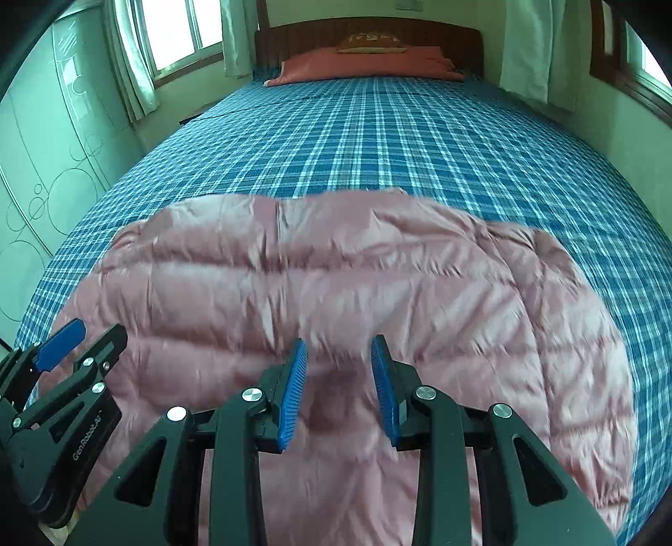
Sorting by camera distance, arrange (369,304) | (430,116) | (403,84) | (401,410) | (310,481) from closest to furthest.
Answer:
(401,410) → (310,481) → (369,304) → (430,116) → (403,84)

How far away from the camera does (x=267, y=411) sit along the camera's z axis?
0.238 ft

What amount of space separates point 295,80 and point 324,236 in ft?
4.166

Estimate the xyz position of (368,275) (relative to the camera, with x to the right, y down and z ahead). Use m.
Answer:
(0.019, -0.003, 0.175)

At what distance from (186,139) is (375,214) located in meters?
0.752

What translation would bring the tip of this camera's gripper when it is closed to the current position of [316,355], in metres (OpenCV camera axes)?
(-0.015, 0.007, 0.018)

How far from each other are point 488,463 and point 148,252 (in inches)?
10.55

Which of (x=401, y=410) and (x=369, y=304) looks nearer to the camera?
(x=401, y=410)

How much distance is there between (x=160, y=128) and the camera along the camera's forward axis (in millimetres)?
1632

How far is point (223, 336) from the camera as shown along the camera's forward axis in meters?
0.156

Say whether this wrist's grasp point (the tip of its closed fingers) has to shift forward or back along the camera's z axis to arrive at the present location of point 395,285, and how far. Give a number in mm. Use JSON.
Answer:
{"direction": "forward", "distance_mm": 39}

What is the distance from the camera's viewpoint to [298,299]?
0.167 m

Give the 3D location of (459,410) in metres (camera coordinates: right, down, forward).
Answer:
(0.037, 0.040, 0.066)

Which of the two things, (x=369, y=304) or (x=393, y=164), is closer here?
(x=369, y=304)

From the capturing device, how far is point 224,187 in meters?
0.345

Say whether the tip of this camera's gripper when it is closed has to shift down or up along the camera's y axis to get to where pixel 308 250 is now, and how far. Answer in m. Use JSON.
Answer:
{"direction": "up", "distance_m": 0.059}

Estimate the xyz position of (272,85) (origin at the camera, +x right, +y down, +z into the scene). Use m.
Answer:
(-0.336, -0.976, 0.987)

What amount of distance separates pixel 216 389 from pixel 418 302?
139 mm

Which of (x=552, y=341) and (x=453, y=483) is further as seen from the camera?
(x=552, y=341)

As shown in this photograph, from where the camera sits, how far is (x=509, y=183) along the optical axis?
0.296 metres

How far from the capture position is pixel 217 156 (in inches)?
17.35

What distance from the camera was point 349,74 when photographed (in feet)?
3.087

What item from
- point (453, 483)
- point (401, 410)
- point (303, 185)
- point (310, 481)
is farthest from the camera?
point (303, 185)

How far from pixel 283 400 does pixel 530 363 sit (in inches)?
5.73

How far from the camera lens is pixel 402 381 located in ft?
0.283

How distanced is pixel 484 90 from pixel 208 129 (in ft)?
3.744

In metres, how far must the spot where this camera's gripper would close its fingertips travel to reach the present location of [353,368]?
0.020
